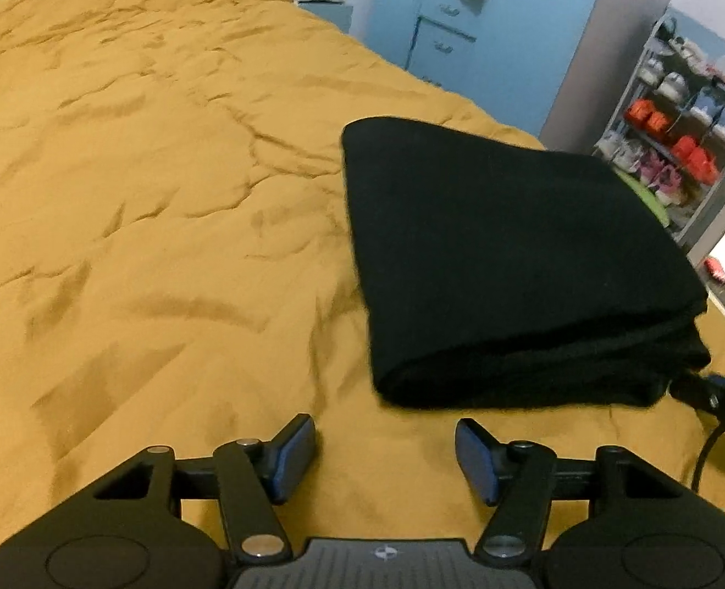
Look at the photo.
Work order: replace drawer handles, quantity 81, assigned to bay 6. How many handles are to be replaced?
81 handles

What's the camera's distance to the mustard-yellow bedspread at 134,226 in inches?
9.2in

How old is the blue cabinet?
I can't tell the cabinet's age from a photo.

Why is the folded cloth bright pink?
The folded cloth is actually black, not pink.

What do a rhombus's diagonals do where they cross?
They bisect each other at right angles.

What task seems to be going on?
Folding or handling a cloth

